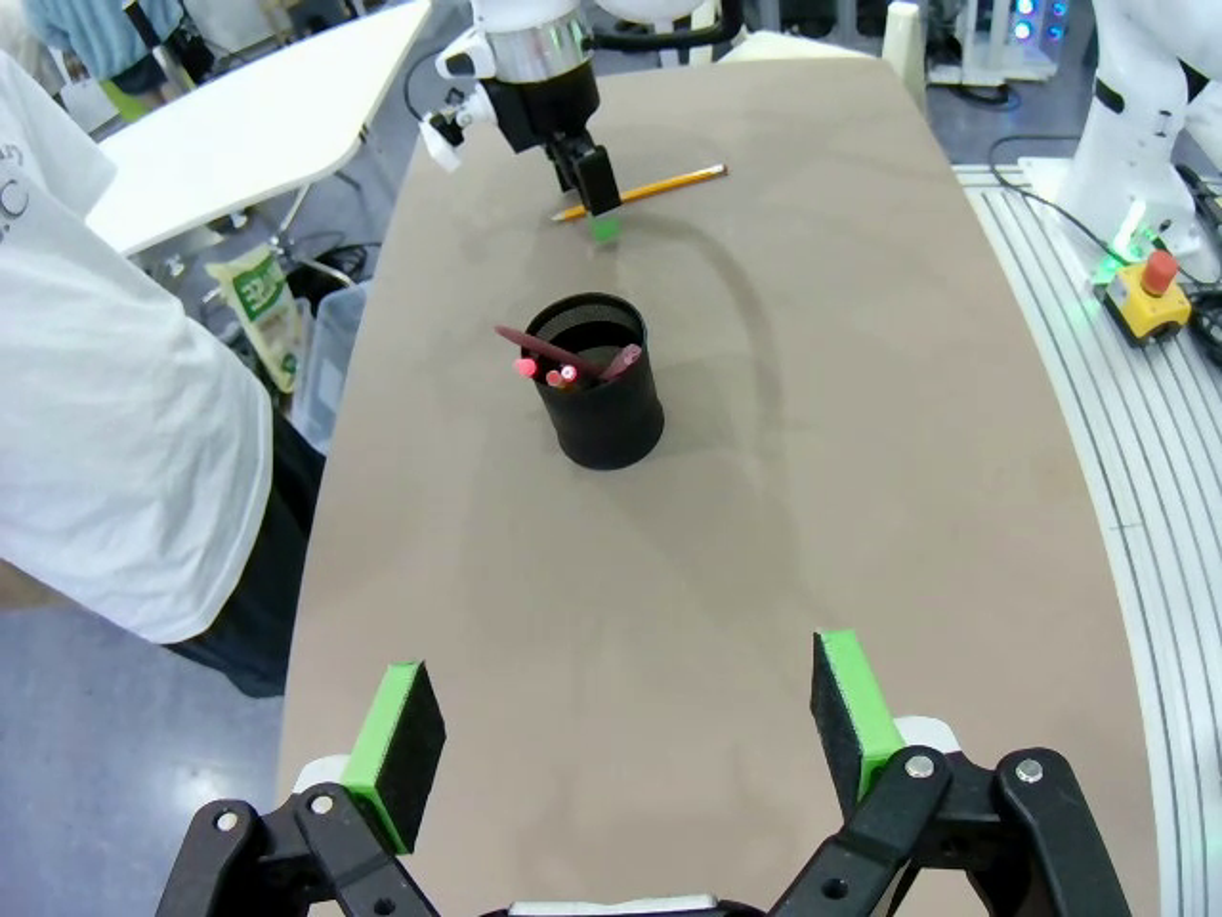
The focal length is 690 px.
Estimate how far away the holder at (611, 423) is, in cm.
49.4
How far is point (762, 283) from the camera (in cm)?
56.9
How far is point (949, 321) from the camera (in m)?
0.515
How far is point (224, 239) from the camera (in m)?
2.567
